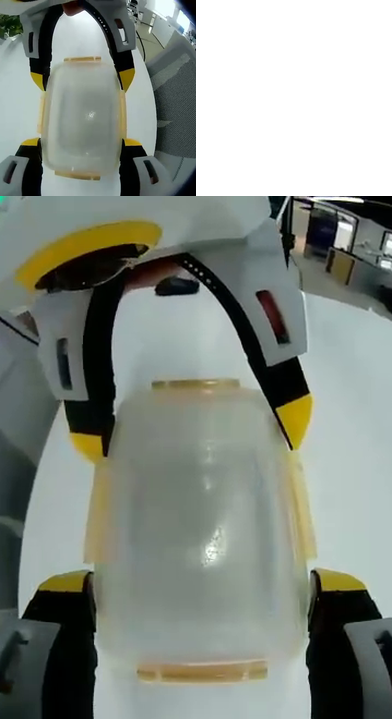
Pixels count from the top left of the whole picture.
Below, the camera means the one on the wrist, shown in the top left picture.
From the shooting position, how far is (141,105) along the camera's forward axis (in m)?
0.18

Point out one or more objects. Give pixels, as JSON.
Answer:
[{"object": "white bench", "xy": [6, 102]}, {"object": "clear food container", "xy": [81, 122]}, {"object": "grey mesh chair", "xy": [181, 106]}]

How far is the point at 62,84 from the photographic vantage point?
0.510 feet

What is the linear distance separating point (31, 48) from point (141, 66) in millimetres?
259

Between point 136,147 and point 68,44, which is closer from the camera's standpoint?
point 136,147

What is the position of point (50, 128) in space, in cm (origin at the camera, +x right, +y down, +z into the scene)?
(-8.2, 5.5, 12.9)

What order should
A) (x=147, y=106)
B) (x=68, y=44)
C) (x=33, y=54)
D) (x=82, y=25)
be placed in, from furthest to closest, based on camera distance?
(x=82, y=25)
(x=68, y=44)
(x=147, y=106)
(x=33, y=54)

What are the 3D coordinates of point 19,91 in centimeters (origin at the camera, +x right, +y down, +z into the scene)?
(-24.2, -2.1, 18.6)

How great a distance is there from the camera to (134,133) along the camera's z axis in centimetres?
16.5

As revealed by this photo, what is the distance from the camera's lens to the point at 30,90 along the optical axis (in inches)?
7.40

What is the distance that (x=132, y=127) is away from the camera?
0.17 m

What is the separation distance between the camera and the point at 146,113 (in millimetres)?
179

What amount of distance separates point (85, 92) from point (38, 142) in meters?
0.11

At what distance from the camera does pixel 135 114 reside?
0.18 meters

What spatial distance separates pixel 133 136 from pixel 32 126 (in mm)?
236

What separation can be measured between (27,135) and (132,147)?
231 mm

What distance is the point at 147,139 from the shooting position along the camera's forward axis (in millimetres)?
160

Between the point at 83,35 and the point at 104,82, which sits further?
the point at 83,35
